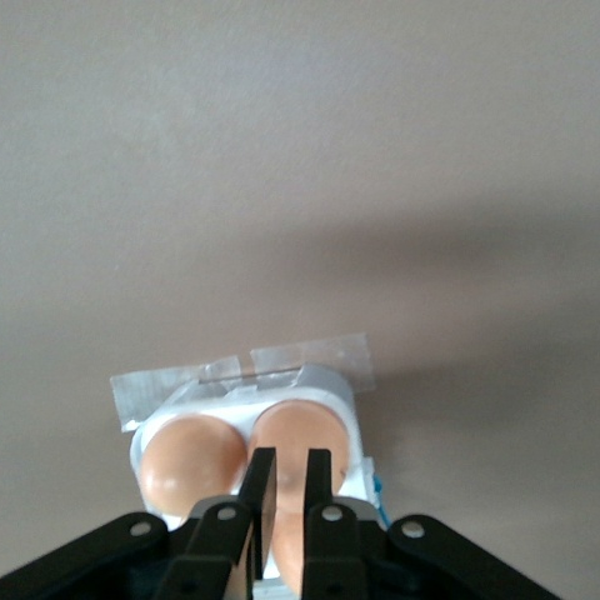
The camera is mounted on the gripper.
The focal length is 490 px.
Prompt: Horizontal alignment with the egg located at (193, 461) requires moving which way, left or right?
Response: The answer is left.

